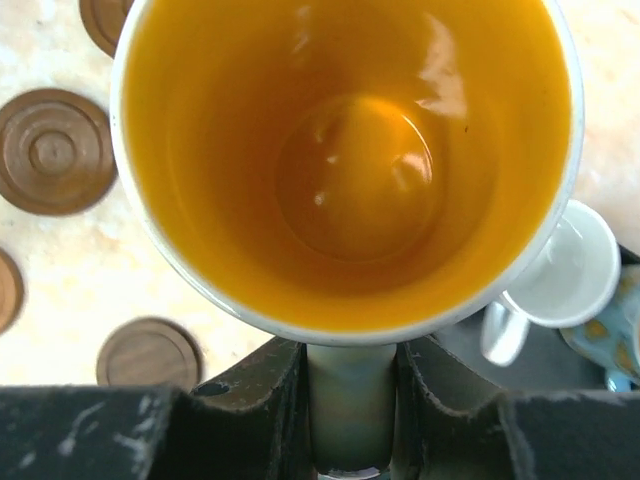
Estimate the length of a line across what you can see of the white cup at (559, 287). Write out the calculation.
Real span ≈ 12.4 cm
Endpoints: (500, 365), (608, 226)
Span in pixels = √((608 − 500)² + (365 − 226)²) = 176 px
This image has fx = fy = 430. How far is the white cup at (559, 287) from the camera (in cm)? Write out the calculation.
Depth = focal length × real span / span in pixels = 430 × 12.4 / 176 = 30.3 cm
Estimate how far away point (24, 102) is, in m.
0.365
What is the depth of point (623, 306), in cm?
29.6
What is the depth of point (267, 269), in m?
0.099
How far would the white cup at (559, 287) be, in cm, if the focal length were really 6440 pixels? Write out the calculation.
Depth = focal length × real span / span in pixels = 6440 × 12.4 / 176 = 453.7 cm
